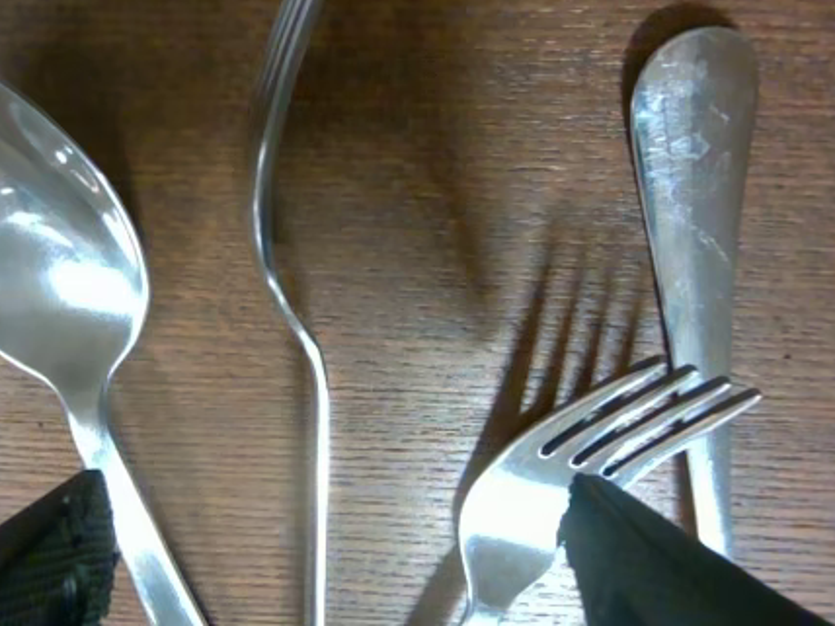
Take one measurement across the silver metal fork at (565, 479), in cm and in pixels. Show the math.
Physical span ≈ 6.1 cm
Edges: (464, 567), (694, 370)
Apparent span = √((694 - 464)² + (567 - 370)²) = 303 px
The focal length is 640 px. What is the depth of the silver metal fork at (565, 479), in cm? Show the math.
Distance from the camera = focal length × physical span / apparent span = 640 × 6.1 / 303 = 12.9 cm
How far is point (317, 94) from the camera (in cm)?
10.3
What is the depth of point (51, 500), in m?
0.080
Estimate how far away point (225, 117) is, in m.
0.104
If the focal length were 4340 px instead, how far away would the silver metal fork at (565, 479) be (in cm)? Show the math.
Distance from the camera = focal length × physical span / apparent span = 4340 × 6.1 / 303 = 87.4 cm
